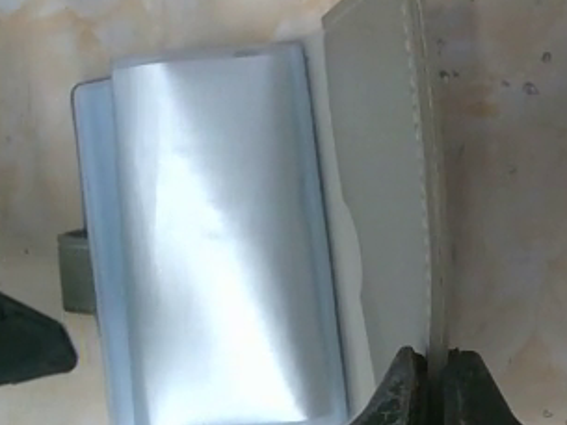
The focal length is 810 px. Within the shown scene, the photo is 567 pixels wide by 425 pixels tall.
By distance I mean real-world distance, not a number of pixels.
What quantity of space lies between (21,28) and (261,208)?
0.381 feet

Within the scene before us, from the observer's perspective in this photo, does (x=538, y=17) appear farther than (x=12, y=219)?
No

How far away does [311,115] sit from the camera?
199 mm

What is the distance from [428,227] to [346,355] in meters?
0.068

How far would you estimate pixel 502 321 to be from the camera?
179mm

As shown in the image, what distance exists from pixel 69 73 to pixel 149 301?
0.086 metres

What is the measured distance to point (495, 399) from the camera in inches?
4.33

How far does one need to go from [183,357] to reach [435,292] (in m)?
0.088

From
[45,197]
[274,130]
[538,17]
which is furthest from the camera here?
[45,197]

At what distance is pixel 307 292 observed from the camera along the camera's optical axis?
0.641 feet

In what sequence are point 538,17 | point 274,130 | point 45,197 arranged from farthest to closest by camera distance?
point 45,197 → point 274,130 → point 538,17

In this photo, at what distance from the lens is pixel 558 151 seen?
0.168 m

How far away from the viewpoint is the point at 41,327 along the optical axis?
0.744ft

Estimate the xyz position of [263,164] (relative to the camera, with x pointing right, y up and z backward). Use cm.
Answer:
(-0.4, 1.1, -19.7)

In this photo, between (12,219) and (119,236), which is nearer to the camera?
(119,236)

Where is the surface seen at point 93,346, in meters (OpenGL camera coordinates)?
(-0.056, -0.041, -0.262)

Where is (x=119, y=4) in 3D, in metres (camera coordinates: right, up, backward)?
(-0.044, 0.058, -0.244)

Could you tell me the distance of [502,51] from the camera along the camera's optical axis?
175 mm

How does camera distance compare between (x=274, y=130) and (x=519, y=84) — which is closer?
(x=519, y=84)

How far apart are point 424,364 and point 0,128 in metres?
0.191

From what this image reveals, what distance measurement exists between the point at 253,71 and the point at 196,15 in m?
0.039

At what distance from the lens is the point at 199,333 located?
0.664 ft

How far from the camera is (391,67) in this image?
0.504 ft
